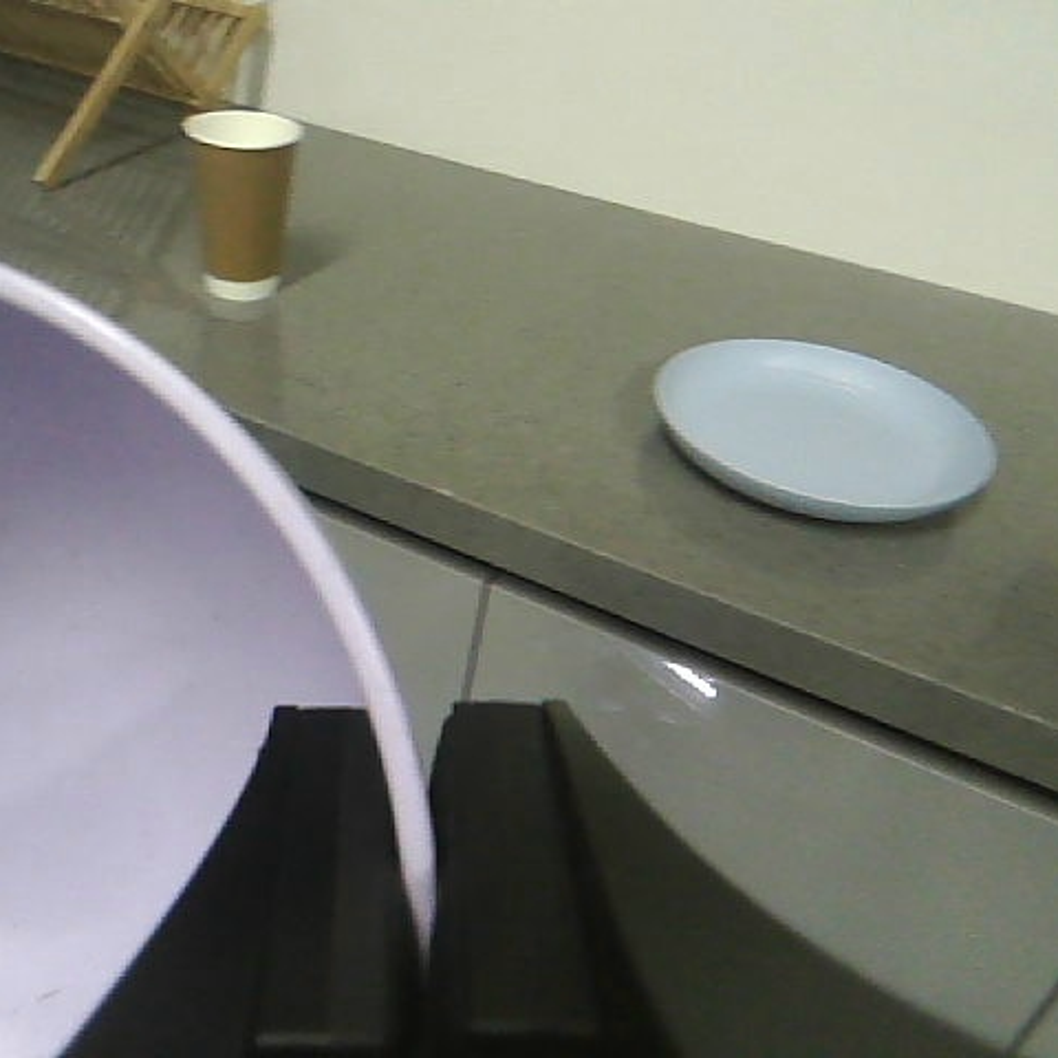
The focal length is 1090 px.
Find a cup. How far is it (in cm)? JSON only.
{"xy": [245, 148], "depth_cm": 84.0}
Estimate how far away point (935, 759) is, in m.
0.63
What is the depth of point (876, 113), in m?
1.05
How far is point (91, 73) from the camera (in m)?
1.26
